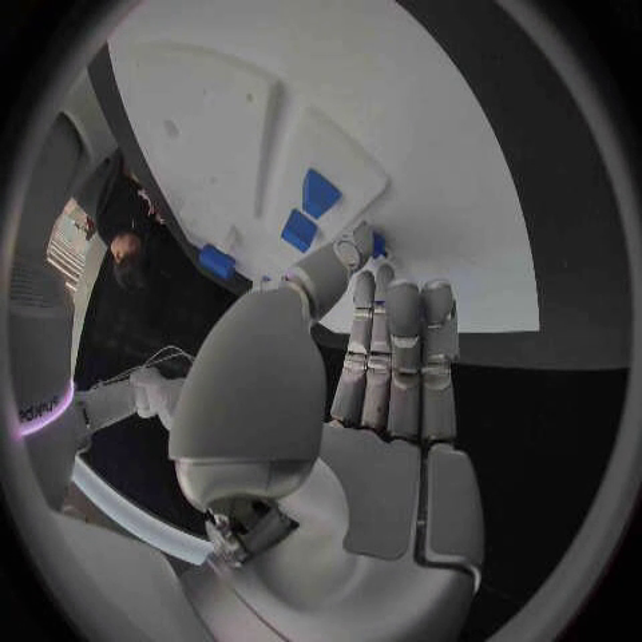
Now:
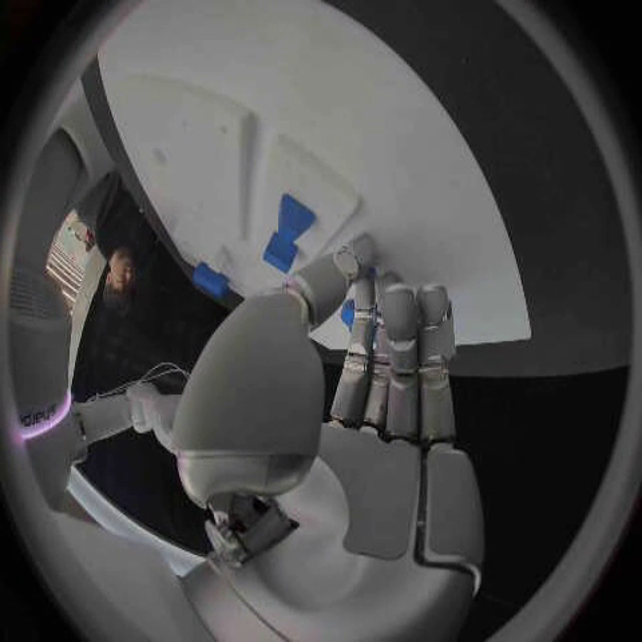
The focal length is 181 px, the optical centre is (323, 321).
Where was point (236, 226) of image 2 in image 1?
[250, 204]
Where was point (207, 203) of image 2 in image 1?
[221, 180]
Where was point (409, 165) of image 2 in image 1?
[440, 150]
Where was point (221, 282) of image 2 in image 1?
[228, 265]
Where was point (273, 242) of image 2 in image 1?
[293, 220]
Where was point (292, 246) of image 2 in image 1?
[312, 225]
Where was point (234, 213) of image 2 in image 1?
[250, 189]
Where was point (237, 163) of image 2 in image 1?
[259, 135]
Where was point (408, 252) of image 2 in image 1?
[430, 236]
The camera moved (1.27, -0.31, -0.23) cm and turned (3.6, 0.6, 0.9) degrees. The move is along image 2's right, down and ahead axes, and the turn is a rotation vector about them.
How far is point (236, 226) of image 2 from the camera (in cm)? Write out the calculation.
Same point in image 1: (250, 204)
Lens distortion: too large to triangulate
Estimated depth ≈ 14.1 cm
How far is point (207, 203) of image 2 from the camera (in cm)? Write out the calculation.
Same point in image 1: (221, 180)
Lens distortion: too large to triangulate
Estimated depth ≈ 12.5 cm
